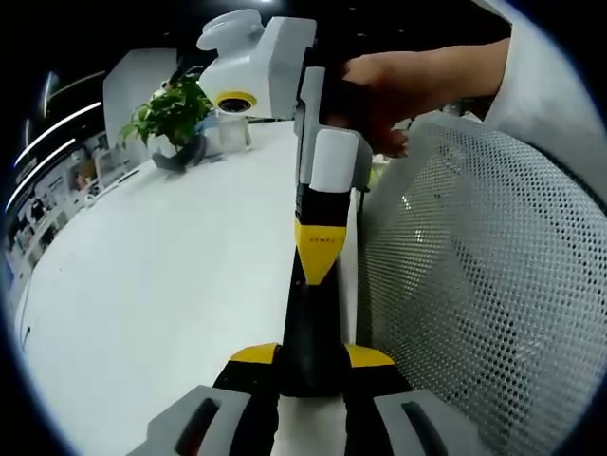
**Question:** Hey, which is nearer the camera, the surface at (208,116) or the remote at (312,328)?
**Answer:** remote at (312,328)

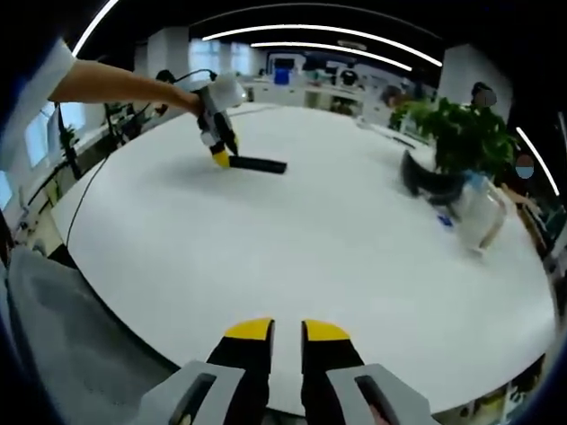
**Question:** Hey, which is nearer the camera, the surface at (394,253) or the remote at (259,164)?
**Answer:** surface at (394,253)

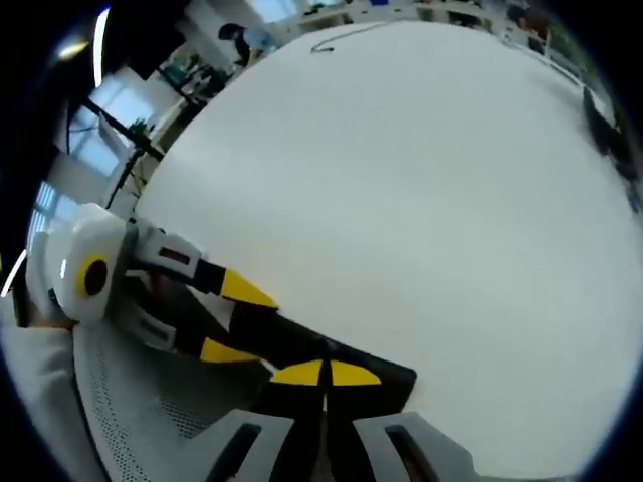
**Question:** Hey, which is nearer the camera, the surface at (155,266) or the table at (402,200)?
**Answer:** surface at (155,266)

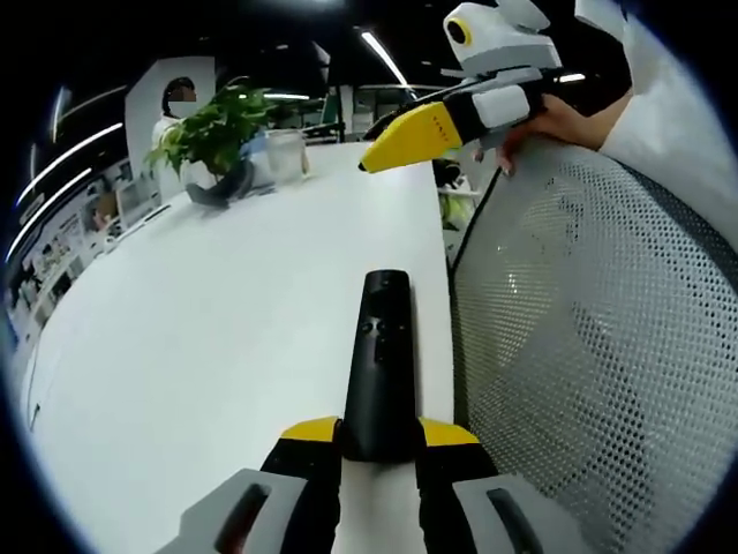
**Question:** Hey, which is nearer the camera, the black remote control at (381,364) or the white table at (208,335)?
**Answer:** black remote control

